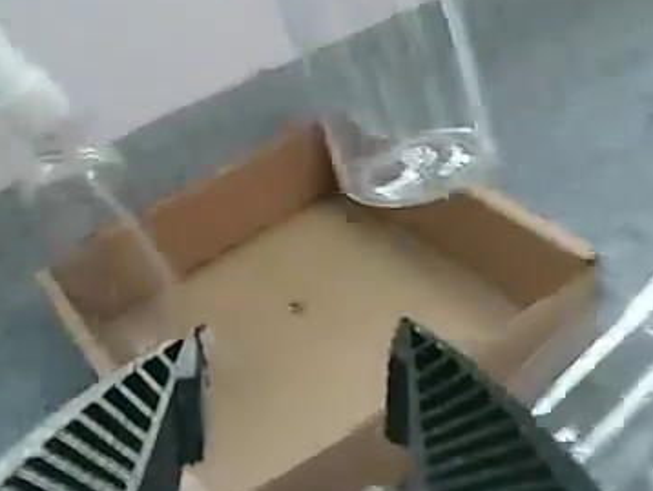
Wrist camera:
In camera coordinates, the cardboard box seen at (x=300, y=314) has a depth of 13.5 in.
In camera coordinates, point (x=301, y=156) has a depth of 15.2 in.
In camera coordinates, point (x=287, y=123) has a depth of 18.4 in.
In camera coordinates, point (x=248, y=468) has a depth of 11.3 in.
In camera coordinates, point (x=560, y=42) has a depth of 18.8 in.
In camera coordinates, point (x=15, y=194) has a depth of 18.4 in.
